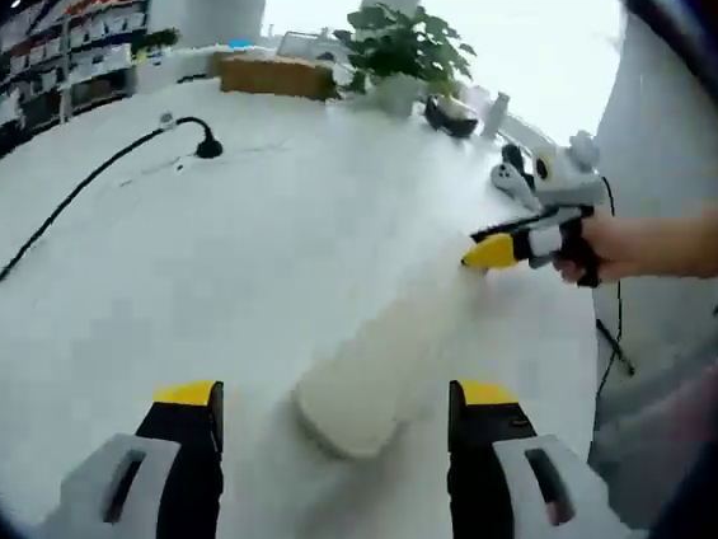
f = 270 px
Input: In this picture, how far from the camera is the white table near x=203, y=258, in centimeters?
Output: 19.9
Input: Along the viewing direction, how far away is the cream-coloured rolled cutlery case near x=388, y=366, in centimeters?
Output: 17.1
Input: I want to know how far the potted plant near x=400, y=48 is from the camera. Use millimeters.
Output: 580
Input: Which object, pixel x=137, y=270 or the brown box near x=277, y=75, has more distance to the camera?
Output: brown box near x=277, y=75
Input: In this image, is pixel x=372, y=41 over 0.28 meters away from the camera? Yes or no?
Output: Yes
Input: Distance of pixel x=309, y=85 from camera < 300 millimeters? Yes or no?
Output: No
